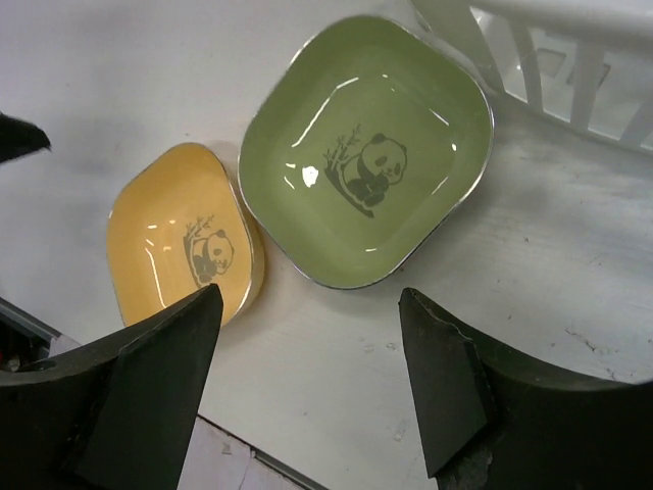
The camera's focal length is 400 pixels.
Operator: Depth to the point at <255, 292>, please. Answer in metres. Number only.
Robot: 0.278
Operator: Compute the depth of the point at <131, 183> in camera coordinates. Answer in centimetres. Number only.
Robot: 33.5
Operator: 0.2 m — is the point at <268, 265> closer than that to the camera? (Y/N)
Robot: N.
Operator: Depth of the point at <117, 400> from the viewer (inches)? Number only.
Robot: 3.0
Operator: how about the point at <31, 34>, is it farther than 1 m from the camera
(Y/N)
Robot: N.
